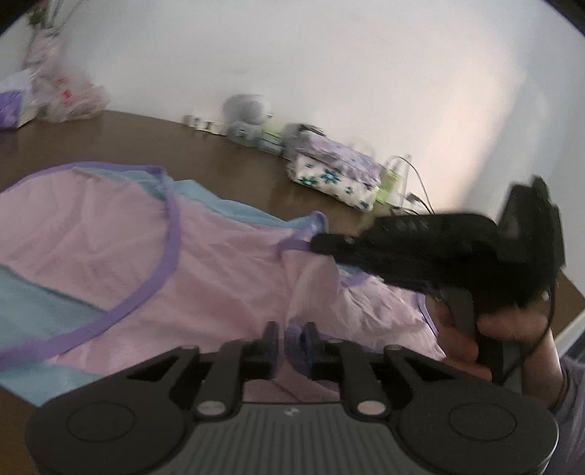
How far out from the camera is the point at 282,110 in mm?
639

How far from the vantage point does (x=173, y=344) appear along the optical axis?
0.146 metres

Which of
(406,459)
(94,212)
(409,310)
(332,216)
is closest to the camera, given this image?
(406,459)

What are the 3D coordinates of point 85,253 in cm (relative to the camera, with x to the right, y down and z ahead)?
(-15.6, -0.9, 16.3)

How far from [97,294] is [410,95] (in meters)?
0.848

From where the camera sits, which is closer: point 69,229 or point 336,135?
point 69,229

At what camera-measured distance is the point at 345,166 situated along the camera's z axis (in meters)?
0.452

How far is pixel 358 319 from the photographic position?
220mm

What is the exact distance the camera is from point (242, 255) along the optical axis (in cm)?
24.0

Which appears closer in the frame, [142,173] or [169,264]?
[169,264]

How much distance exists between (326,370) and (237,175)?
15.50 inches

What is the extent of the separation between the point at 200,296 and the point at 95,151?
331mm

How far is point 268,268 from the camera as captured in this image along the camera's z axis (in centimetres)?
23.4

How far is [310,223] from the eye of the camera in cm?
30.1

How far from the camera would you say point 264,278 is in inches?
8.75

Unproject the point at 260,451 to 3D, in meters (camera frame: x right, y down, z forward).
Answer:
(-0.007, 0.038, 0.046)

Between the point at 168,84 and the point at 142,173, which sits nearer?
the point at 142,173

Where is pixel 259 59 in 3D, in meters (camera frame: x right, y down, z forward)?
(-0.085, -0.523, 0.546)

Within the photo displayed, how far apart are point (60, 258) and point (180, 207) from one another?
0.139m

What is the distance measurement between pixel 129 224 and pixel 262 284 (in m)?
0.132

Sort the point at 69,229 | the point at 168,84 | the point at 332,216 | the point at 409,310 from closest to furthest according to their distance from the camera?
the point at 69,229
the point at 409,310
the point at 332,216
the point at 168,84

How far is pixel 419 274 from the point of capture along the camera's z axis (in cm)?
18.2

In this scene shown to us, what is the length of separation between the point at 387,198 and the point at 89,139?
69.7cm
